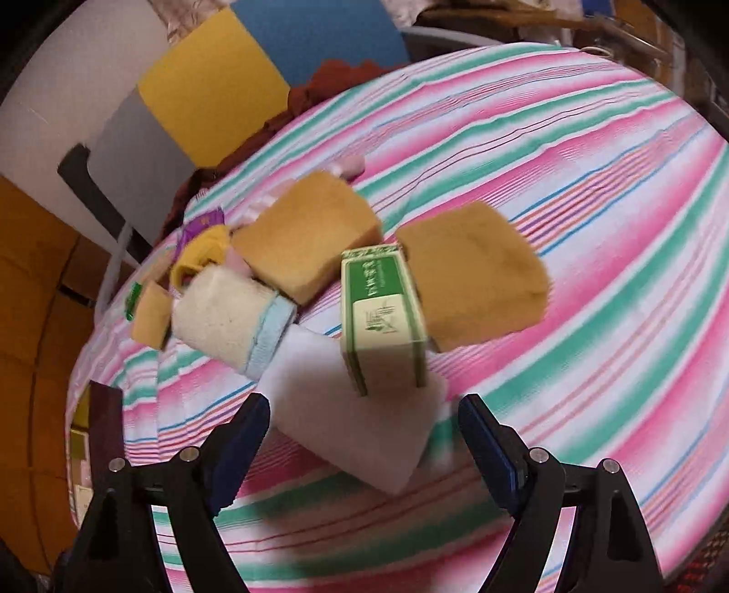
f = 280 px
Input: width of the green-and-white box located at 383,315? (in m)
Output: approximately 0.030 meters
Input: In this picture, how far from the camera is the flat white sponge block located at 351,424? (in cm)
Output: approximately 12.0 centimeters
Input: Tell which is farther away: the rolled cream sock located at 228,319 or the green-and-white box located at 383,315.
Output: the rolled cream sock
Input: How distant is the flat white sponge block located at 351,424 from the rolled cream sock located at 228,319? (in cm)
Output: approximately 8.7 centimeters
